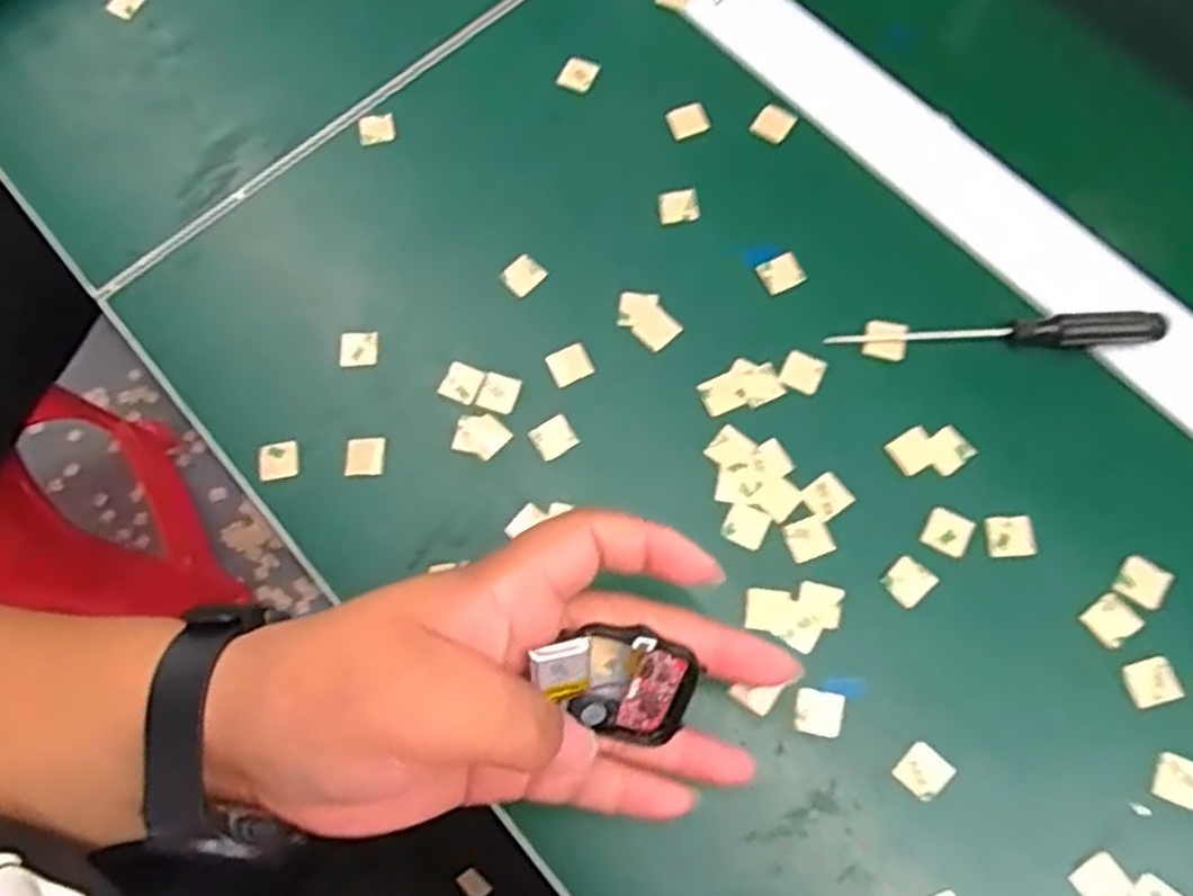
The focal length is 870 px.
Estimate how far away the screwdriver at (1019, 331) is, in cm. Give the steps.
Edge pixels: (824, 344), (1168, 326)
True span parallel to the image plane: about 14.1 cm
Span in the image = sqrt((1168 - 824)^2 + (344 - 326)^2) = 344 px
Distance from the camera = focal length * true span / span in the image = 870 * 14.1 / 344 = 35.7 cm
